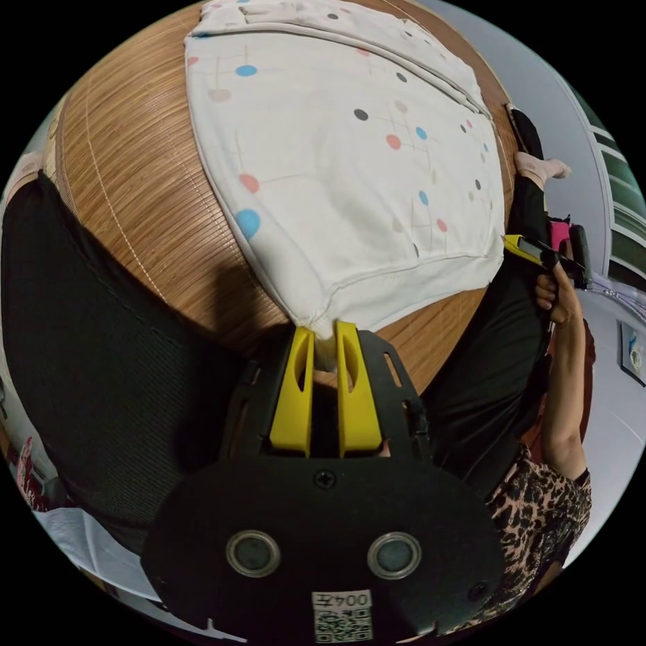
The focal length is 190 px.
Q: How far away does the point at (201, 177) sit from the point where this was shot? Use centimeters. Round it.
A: 15 centimeters
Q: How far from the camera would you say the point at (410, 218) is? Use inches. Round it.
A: 9 inches
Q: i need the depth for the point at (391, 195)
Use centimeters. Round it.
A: 21 centimeters
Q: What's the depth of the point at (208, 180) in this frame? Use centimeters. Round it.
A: 15 centimeters
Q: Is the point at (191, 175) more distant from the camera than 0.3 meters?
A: No
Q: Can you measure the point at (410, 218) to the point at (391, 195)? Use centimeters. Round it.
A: 4 centimeters
